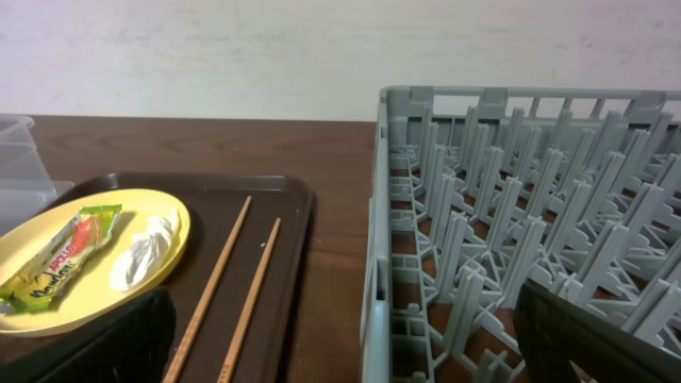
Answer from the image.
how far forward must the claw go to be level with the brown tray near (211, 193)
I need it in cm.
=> 31.1 cm ahead.
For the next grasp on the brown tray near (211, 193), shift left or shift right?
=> Left.
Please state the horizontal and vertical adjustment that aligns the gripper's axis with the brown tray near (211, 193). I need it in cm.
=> Move the gripper 15.7 cm left and 10.8 cm down.
